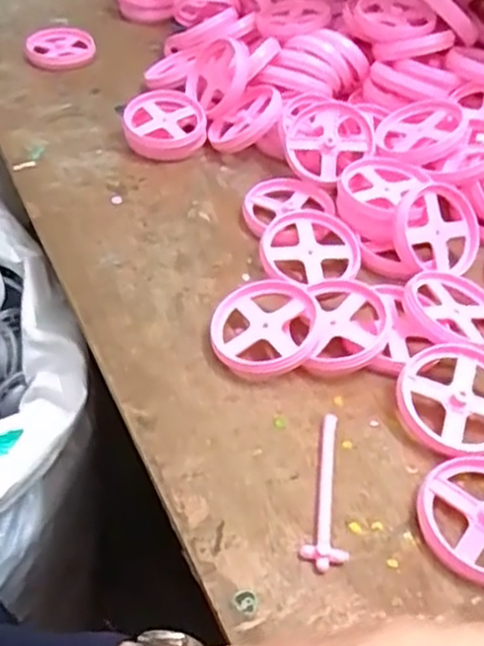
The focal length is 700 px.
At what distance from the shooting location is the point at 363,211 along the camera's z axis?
48.1 centimetres

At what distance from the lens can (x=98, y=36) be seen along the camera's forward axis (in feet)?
2.410

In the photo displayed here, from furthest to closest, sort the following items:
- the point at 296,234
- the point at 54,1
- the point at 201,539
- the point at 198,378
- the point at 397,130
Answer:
the point at 54,1, the point at 397,130, the point at 296,234, the point at 198,378, the point at 201,539

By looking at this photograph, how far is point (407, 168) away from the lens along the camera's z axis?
509mm

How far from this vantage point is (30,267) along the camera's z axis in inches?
19.41

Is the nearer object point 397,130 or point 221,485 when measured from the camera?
point 221,485

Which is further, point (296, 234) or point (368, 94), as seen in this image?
point (368, 94)

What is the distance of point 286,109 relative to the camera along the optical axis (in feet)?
1.747

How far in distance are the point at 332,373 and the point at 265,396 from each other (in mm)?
40

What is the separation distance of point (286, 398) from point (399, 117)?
26.5 cm

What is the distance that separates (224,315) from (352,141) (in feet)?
0.619

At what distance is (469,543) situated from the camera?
33.1 centimetres

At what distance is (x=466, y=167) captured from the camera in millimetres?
501

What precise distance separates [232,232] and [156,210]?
0.057 meters

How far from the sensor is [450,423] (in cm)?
37.7

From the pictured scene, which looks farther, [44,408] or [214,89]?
[214,89]

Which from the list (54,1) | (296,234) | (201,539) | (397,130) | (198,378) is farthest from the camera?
(54,1)

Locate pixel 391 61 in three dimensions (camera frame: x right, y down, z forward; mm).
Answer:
(121, -212, 575)

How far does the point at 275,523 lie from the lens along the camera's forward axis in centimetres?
34.0

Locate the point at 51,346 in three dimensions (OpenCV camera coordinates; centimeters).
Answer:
(-12.9, 1.6, 46.3)

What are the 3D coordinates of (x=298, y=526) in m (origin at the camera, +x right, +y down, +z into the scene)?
(0.027, 0.098, 0.339)

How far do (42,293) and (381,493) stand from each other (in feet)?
0.922

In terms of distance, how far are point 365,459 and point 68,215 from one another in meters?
0.267
